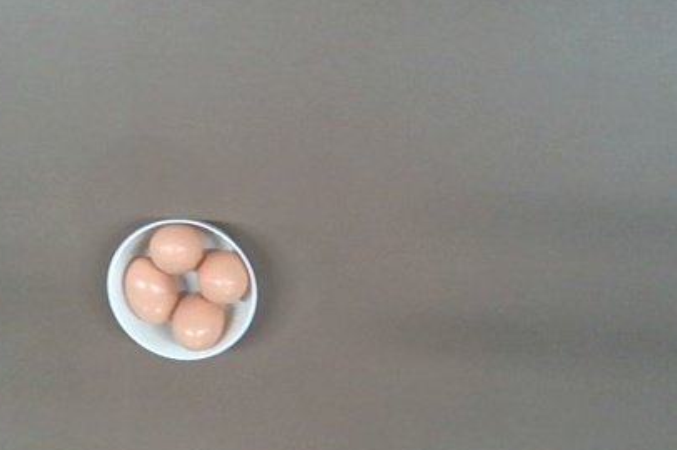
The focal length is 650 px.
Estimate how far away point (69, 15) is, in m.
0.49
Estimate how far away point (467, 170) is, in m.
0.51
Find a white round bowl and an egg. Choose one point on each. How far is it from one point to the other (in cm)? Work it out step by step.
White round bowl: at (154, 337), depth ≈ 53.8 cm
Egg: at (150, 292), depth ≈ 51.7 cm
Gap across the image ≈ 3.8 cm
Depth gap = 53.8 − 51.7 = 2.1 cm
Total distance = √(gap across the image² + depth gap²) = √(3.8² + 2.1²) = 4.3 cm
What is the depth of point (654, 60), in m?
0.47
